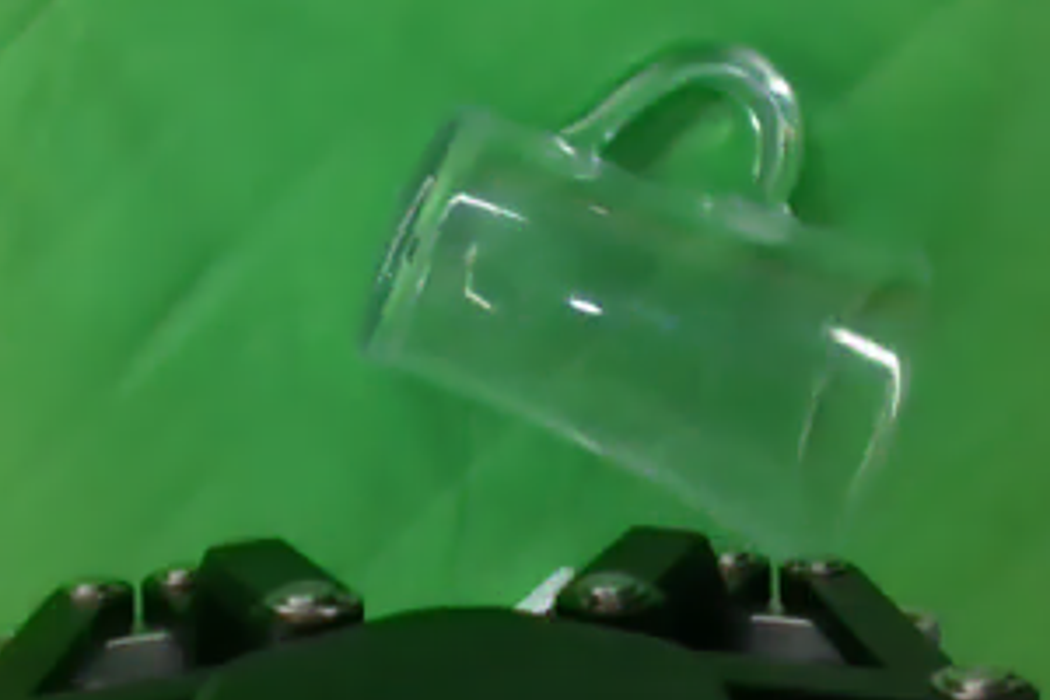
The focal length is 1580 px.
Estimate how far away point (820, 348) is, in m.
0.46
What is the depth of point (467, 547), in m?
0.47
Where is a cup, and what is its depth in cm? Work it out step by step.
Location: (628, 306)
Opposite edges: (434, 142), (903, 371)
Size in pixels = sqrt((903 - 434)^2 + (371 - 142)^2) = 522 px
Actual size: about 15.1 cm
Depth = focal length * actual size / size in pixels = 1580 * 15.1 / 522 = 45.7 cm
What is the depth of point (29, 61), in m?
0.45
